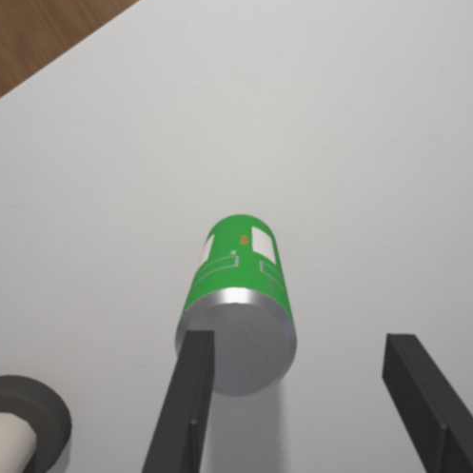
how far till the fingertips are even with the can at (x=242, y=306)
2.2 cm
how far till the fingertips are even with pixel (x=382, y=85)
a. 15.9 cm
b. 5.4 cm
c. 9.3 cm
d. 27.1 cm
a. 15.9 cm
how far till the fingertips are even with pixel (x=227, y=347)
2.2 cm
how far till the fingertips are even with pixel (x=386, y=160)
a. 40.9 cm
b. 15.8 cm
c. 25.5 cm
b. 15.8 cm
